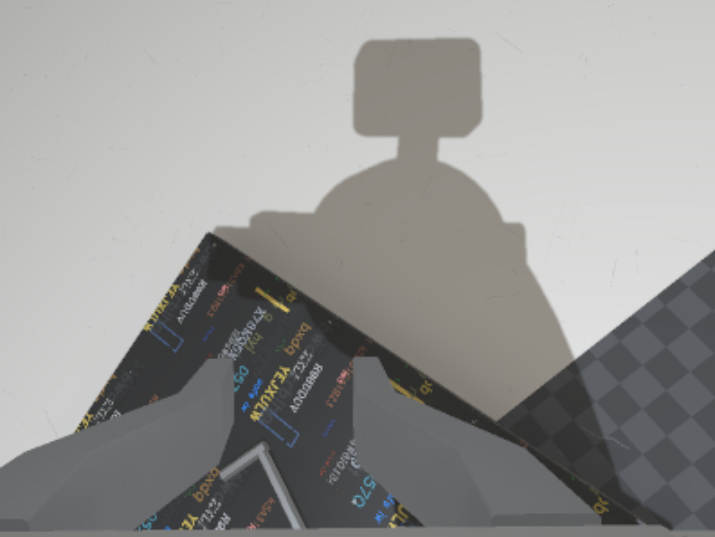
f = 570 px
**Left or right of the claw is the spot at column 701, row 444?**
right

**Do you need to move left to be aligned with the book? Yes or no?**
yes

**Find: distance between gripper tips and the hex key. In cm, please. Write numbers in words.**
thirteen centimetres

**In tool terms, how much left/right and up/down until the tool tip points at the spot at column 654, row 83? In cm, please. Write numbers in words.**
sixteen centimetres right, nine centimetres up

**What would it take, sideways and vertically, for the arm to point at the spot at column 175, row 143? In cm, please. Write numbers in words.**
nine centimetres left, six centimetres up

**How much do I need to move up or down, in my own frame, to center the gripper on the book? In cm, please. Write numbers in words.**
six centimetres down

**Still short of the book after the jaws advance 4.7 centimetres straight ahead? Yes or no?**
yes

**If we only count the gripper's forward direction, how far is the spot at column 175, row 143 from the fingertips? In cm, please. Write numbers in words.**
twenty-two centimetres

